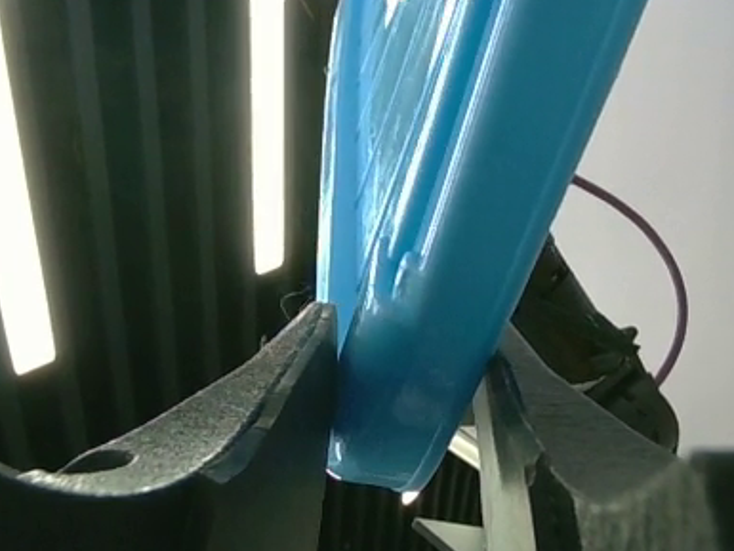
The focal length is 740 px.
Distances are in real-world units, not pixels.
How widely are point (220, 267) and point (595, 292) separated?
2.023 m

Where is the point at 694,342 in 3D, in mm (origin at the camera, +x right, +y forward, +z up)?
(313, 687, -64)

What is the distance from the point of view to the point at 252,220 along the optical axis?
261.7 cm

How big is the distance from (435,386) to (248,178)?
243.1 cm

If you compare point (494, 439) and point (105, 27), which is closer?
point (494, 439)

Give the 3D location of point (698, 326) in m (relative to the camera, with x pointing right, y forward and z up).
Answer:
(0.314, 0.679, -0.049)

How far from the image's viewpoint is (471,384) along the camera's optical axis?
0.121 m

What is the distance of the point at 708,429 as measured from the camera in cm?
70.9

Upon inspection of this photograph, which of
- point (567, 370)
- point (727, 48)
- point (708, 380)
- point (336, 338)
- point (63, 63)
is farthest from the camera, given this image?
point (63, 63)

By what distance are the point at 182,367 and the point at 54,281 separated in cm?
66.6

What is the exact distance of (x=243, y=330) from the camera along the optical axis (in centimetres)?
286.1

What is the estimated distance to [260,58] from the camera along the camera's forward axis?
230.4 centimetres

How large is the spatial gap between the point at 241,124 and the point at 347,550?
2776mm

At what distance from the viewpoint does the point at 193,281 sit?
100.34 inches

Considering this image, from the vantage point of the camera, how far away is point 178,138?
2.242m

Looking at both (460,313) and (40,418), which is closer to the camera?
(460,313)

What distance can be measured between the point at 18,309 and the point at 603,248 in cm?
184.7

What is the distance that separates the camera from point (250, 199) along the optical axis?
2.553m

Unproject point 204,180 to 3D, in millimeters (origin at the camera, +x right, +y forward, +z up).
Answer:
(-499, 2346, 298)

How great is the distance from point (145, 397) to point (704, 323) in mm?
2352

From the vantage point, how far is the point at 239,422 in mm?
91

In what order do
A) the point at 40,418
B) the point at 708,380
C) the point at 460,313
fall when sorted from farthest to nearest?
the point at 40,418 > the point at 708,380 > the point at 460,313

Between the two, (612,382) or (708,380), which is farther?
(708,380)
